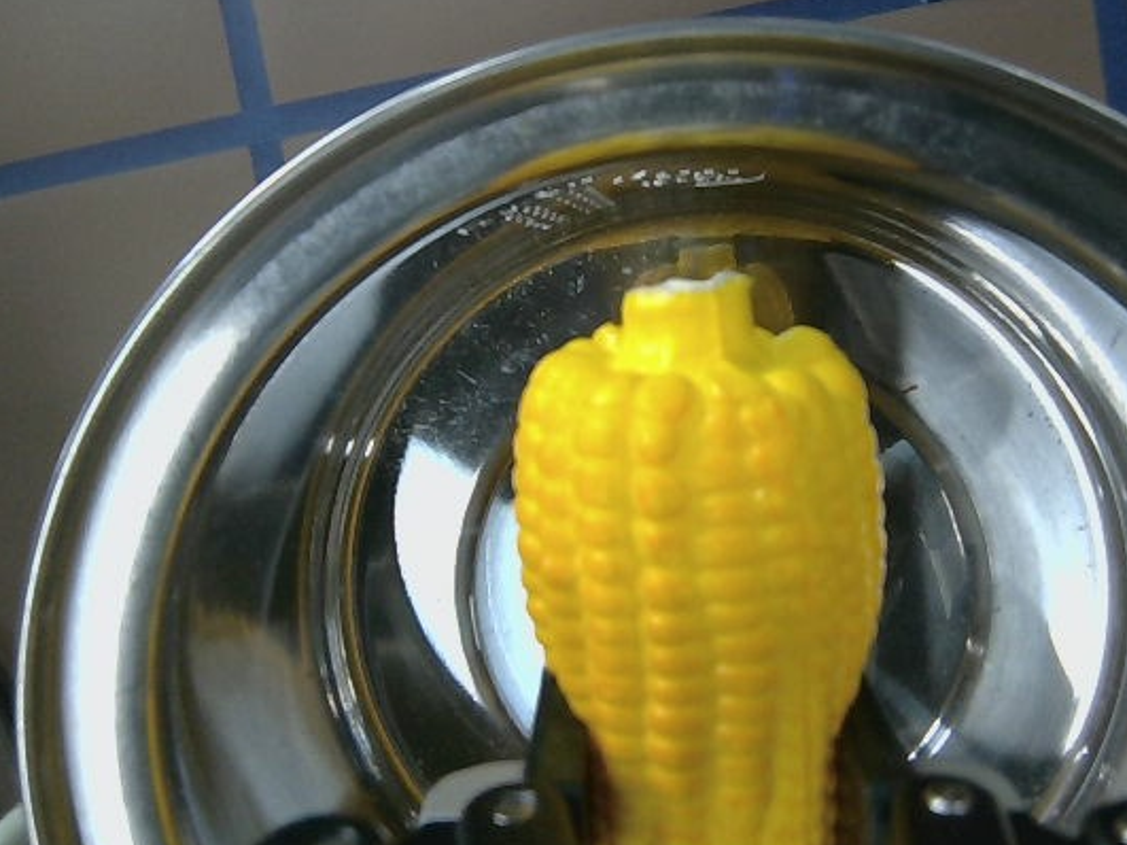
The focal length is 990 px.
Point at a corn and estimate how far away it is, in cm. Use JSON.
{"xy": [699, 531], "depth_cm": 12.3}
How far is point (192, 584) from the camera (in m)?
0.183
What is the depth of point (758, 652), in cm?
12.7
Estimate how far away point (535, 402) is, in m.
0.133
